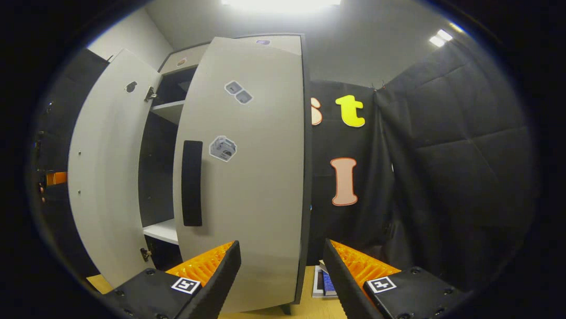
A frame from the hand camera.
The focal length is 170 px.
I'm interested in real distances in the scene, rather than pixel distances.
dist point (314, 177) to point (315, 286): 0.647 m
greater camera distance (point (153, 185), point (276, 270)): point (153, 185)
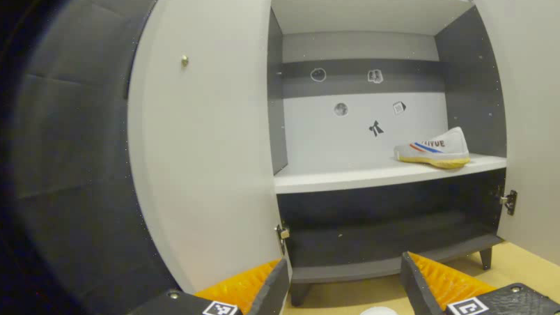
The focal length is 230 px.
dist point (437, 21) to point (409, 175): 0.470 m
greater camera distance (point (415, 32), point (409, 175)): point (415, 32)
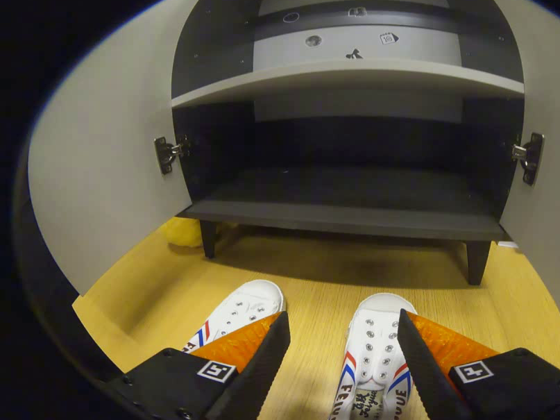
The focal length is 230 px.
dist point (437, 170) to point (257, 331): 0.436 m
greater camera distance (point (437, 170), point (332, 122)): point (332, 122)
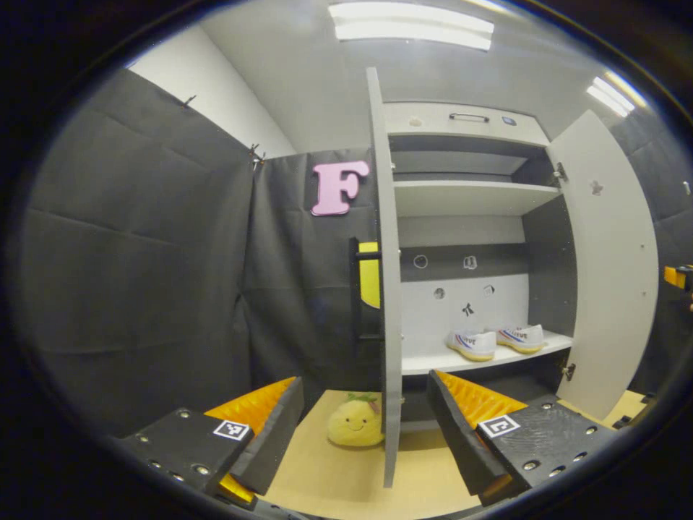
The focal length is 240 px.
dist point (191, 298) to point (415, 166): 0.984 m
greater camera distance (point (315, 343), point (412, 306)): point (315, 343)
